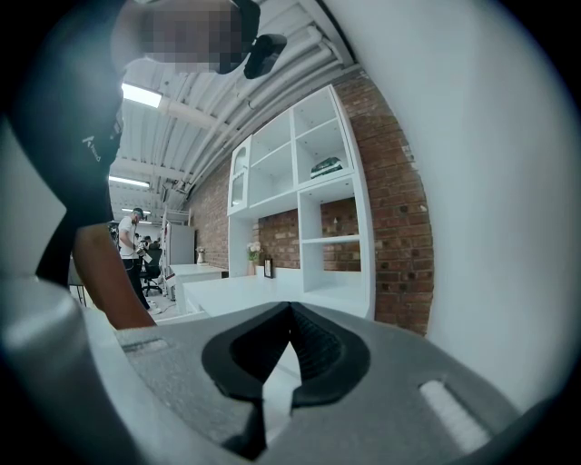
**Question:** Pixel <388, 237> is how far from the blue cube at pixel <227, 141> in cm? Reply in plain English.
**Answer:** This image doesn't seem to have a blue cube in it.

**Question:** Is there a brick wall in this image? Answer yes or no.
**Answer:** yes

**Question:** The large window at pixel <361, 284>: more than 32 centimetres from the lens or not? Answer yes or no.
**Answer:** I'd need a view that shows the large window, and this one doesn't.

